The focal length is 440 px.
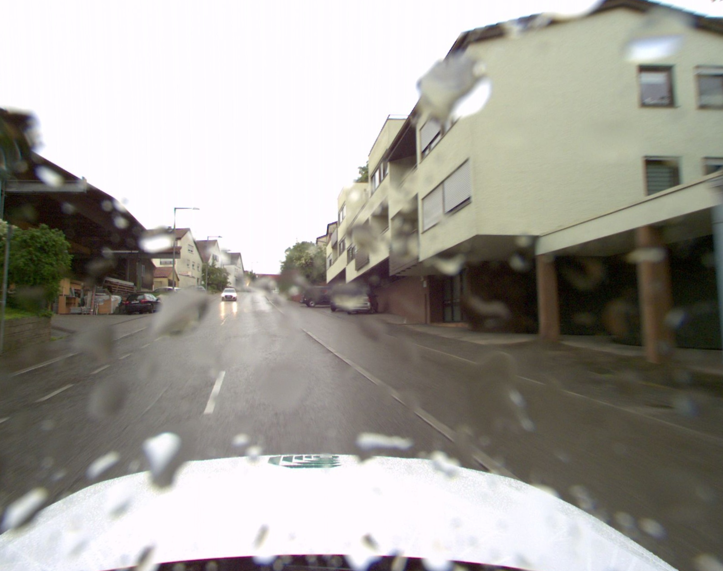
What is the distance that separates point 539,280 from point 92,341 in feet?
44.5

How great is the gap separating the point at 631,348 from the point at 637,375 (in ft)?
9.85

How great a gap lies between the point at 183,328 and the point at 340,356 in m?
10.6

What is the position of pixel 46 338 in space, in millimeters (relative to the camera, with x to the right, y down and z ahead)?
(-9505, 1570, 11892)

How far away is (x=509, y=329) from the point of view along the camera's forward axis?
1691 cm

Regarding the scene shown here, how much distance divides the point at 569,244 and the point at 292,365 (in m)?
7.34

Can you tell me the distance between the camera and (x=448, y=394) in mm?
6474

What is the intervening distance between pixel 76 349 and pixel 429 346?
9774mm

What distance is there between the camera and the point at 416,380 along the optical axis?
7457mm

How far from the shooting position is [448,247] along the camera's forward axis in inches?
554

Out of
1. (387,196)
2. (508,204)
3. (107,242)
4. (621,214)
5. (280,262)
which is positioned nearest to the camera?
(621,214)

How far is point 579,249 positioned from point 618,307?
2.13 meters

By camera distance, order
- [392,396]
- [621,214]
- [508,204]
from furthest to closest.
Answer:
[508,204], [621,214], [392,396]

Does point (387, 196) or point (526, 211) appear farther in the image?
point (387, 196)

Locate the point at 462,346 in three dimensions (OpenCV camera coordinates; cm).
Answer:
(254, 159, 1193)

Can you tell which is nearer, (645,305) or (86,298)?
(645,305)

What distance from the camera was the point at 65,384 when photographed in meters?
6.97

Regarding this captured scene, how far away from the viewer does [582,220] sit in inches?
435

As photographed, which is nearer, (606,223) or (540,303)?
(606,223)

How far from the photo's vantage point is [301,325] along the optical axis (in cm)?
1876

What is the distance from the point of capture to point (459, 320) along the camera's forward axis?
63.6ft

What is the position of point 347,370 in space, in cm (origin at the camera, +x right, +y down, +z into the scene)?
(-33, 166, 861)

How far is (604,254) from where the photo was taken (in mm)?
12840
